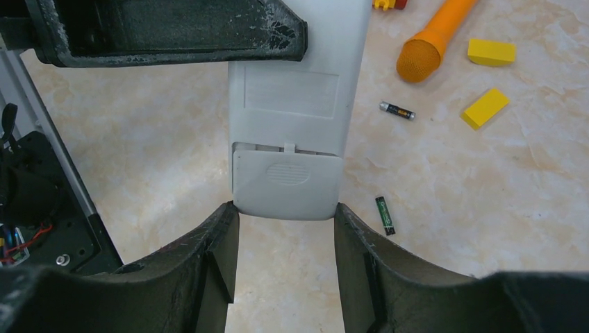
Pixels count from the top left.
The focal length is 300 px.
By my estimate, pixel (522,44) is 37.7 centimeters from the camera.
Between pixel (146,108) and pixel (158,27), the greater distance from the camera belongs to pixel (146,108).
When pixel (149,30) and pixel (14,163) are compared by distance to the camera, the closer is pixel (149,30).
The 3D distance between pixel (149,30) and pixel (14,111) comes to 43.2 centimeters.
Along the camera's viewing axis, pixel (536,125) is 34.7 centimeters out.
Along the camera's viewing axis, pixel (14,111) is 39.4 centimeters out.
The real-world distance between pixel (14,163) and pixel (536,125) is approximately 65.3 centimeters.
